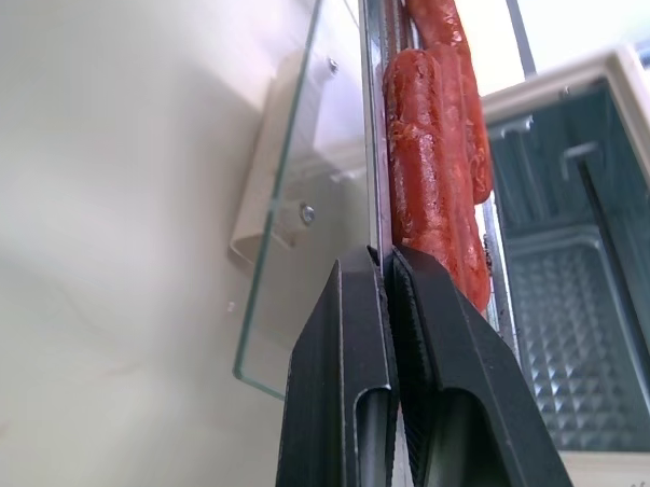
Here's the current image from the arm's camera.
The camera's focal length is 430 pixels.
Distance of the spot at x=248, y=190 from the lens? Use cm.

22.4

how far the spot at x=514, y=122 from the spot at x=481, y=184
Use cm.

22.6

Find the distance between the spot at x=478, y=105 and the camera. Use cm.

13.5

The spot at x=355, y=329 or the spot at x=84, y=293, which one's closer?

spot at x=355, y=329

Compute the depth of the spot at x=481, y=184 in camera coordinates. Use cm.

12.6

I'd like to know the distance between the spot at x=406, y=413 and the spot at x=355, y=329. Use cm.

1.6

